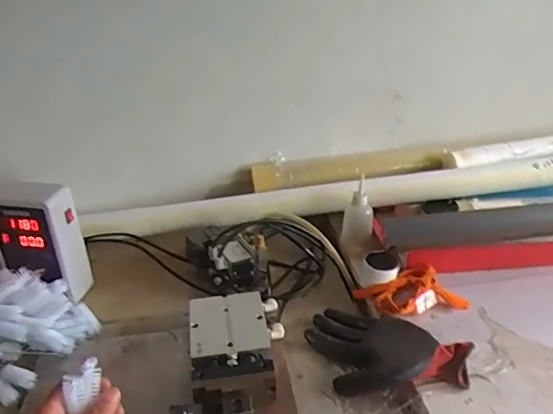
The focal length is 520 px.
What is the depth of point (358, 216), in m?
0.799
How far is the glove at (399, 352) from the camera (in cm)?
63.3
